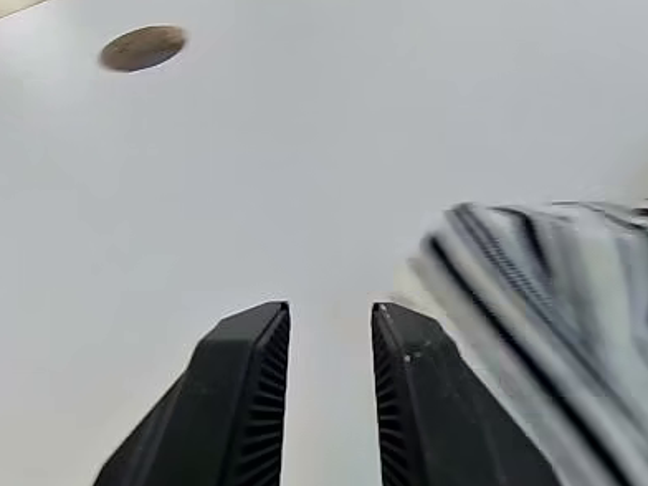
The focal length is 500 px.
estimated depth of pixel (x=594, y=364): 125 millimetres
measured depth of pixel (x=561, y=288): 136 millimetres
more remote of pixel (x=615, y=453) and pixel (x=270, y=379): pixel (x=615, y=453)
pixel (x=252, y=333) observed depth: 78 millimetres
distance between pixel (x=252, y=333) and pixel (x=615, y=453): 97 millimetres
